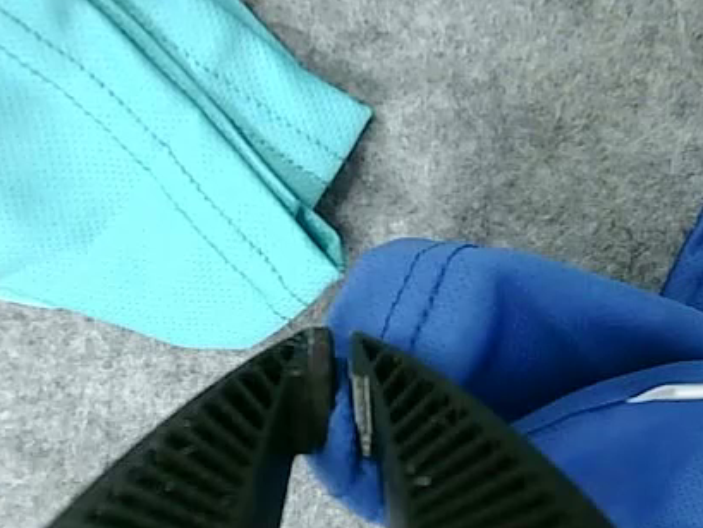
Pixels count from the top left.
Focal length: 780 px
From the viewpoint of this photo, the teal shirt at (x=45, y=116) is 15.5 centimeters away.
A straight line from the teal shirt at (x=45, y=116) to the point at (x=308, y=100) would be 5.2 centimeters long.
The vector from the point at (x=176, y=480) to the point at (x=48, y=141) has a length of 8.9 centimeters.
